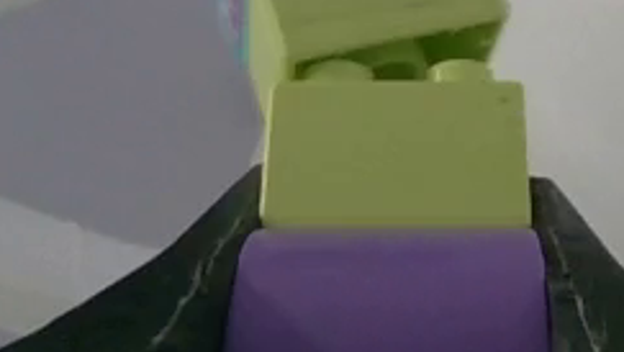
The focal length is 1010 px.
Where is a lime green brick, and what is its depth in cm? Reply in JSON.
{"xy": [358, 152], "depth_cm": 12.5}
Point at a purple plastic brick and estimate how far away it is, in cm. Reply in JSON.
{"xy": [368, 337], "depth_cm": 10.5}
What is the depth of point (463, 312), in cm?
10.6
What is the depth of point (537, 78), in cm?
60.3
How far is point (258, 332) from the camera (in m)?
0.104
